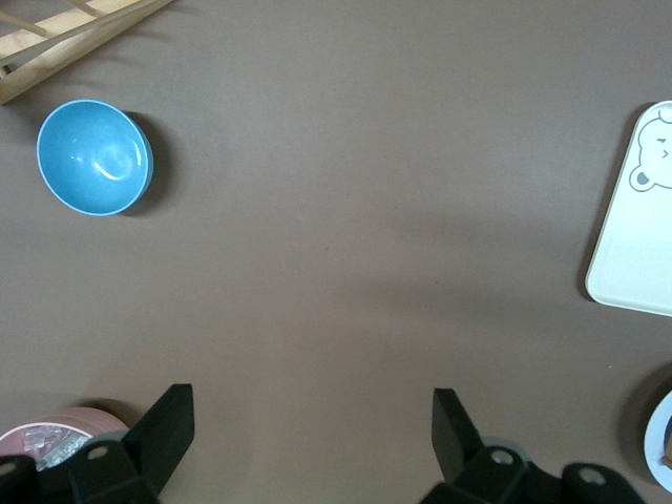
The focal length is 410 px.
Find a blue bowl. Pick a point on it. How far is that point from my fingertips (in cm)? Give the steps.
Where the fingertips would meet: pixel (313, 410), depth ≈ 16.4 cm
Blue bowl: pixel (93, 158), depth ≈ 51.4 cm
Ahead = object depth − fingertip depth = 51.4 − 16.4 = 35.0 cm
Right of the fingertips ≈ -30.2 cm
Down from the fingertips ≈ -18.8 cm
Straight-line distance = √(ahead² + right² + down²) = √(35.0² + (-30.2)² + (-18.8)²) = 49.9 cm
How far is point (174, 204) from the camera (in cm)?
54.2
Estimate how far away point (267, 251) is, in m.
0.553
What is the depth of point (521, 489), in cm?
9.6
